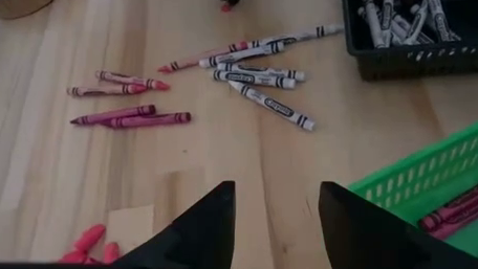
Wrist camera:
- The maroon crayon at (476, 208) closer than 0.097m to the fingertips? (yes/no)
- no
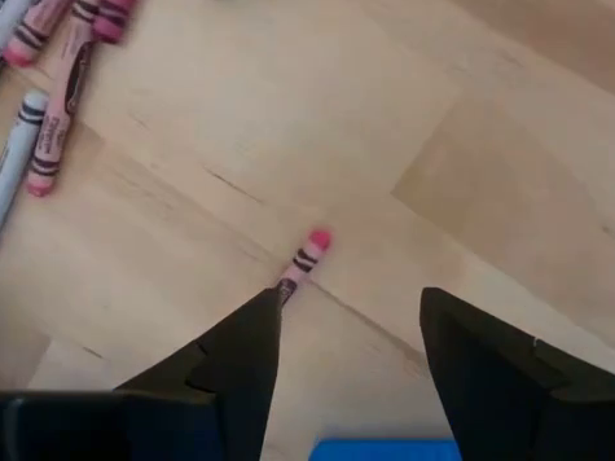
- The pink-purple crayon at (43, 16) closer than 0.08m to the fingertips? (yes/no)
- no
